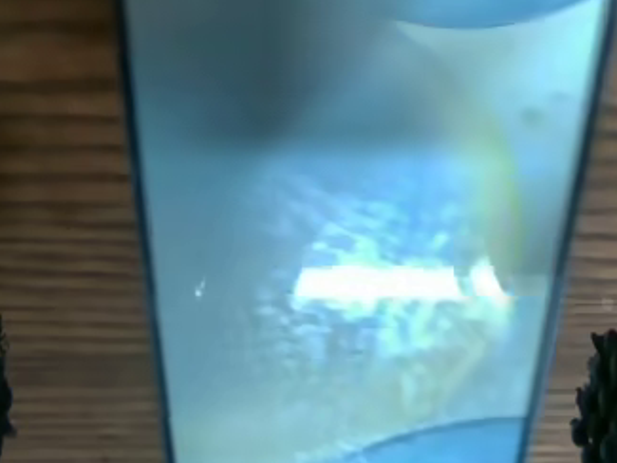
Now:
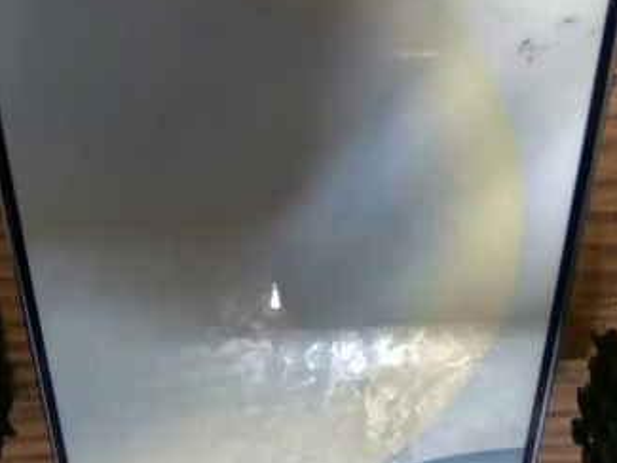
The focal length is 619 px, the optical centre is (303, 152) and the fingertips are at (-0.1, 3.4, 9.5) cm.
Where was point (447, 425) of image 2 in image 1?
[465, 396]
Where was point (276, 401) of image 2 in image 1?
[332, 373]
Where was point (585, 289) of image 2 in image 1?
[577, 292]
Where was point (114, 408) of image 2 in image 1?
[206, 373]
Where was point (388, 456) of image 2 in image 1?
[418, 418]
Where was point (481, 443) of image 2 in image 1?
[492, 410]
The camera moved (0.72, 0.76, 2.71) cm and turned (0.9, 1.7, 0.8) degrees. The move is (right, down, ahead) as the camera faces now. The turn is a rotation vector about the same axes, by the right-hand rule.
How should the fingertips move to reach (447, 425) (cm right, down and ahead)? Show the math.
Match in image 1: (465, 396)
Lens distortion: small
Corrected for the turn = (465, 396) rotated by (-0.9, -1.7, -0.8) degrees = (450, 403)
Parallax in y = 403 - 425 = -22 px
Pixels from centre = 403 - 152 = 251 px
Depth = (focal length * move down - pixels from centre * move ahead) / parallax = (619 * 0.76 - 251 * 2.71) / (-22) = (470.44 - 680.21) / (-22) = -209.77 / (-22) = 9.5 cm
Right of the camera = (x - centre x) * depth / focal length = (447 - 303) * 9.5 / 619 = 2.2 cm
Down from the camera = (y - centre y) * depth / focal length = (425 - 152) * 9.5 / 619 = 4.2 cm
Offset = (right, down, depth) - fingertips = (2.2, 4.2, 9.5) - (-0.1, 3.4, 9.5) = (2.3, 0.8, 0.0) cm
Is that point where the fingertips would close? maybe
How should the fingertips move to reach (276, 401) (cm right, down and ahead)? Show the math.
Match in image 1: (332, 373)
Lens distortion: small
Corrected for the turn = (332, 373) rotated by (-0.9, -1.7, -0.8) degrees = (317, 383)
Parallax in x = 317 - 276 = 41 px
Pixels from centre = 317 - 303 = 14 px
Depth = (focal length * move right - pixels from centre * move ahead) / parallax = (619 * 0.72 - 14 * 2.71) / 41 = (445.68 - 37.94) / 41 = 407.74 / 41 = 9.9 cm
Right of the camera = (x - centre x) * depth / focal length = (276 - 303) * 9.9 / 619 = -0.4 cm
Down from the camera = (y - centre y) * depth / focal length = (401 - 152) * 9.9 / 619 = 4.0 cm
Offset = (right, down, depth) - fingertips = (-0.4, 4.0, 9.9) - (-0.1, 3.4, 9.5) = (-0.3, 0.6, 0.4) cm
Is that point where the fingertips would close? yes
